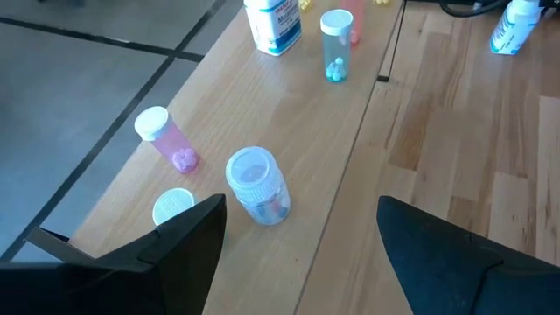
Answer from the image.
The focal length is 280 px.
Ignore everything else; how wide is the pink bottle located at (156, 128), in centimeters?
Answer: 2.2 centimeters.
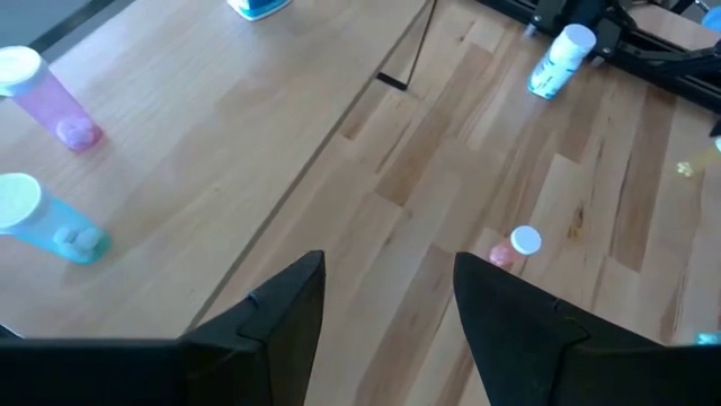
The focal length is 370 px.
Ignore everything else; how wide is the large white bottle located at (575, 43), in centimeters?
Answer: 4.1 centimeters.
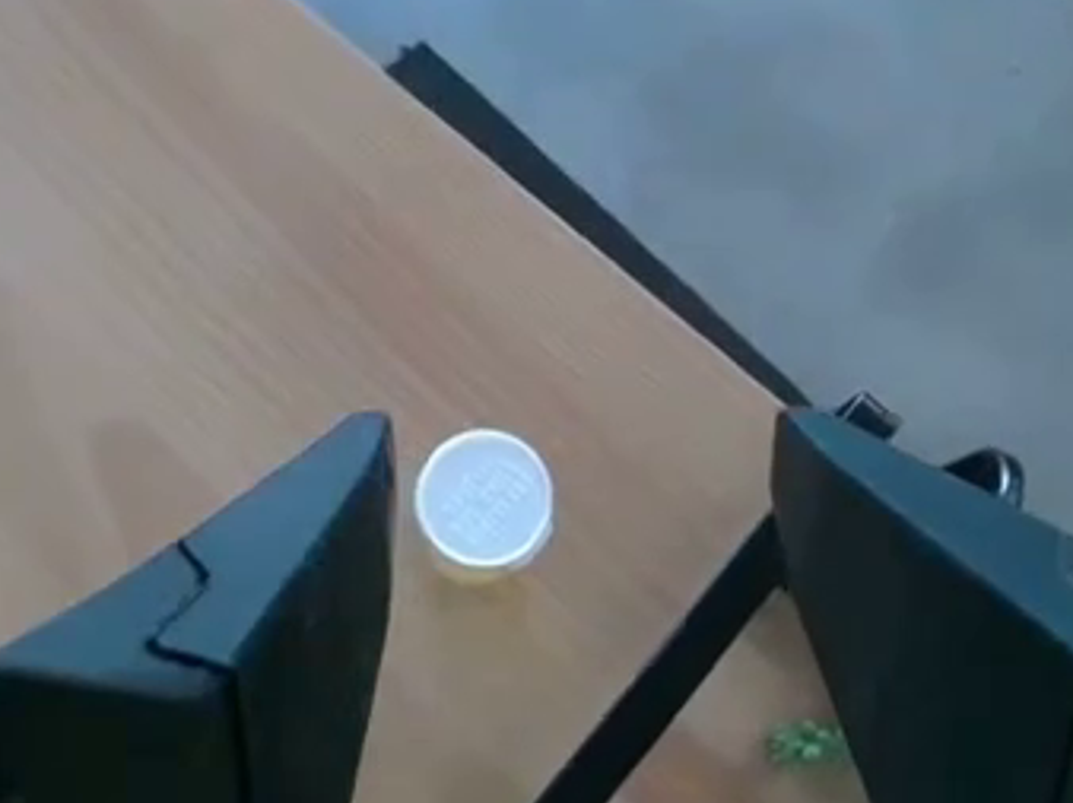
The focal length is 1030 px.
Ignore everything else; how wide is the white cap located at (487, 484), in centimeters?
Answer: 2.6 centimeters.
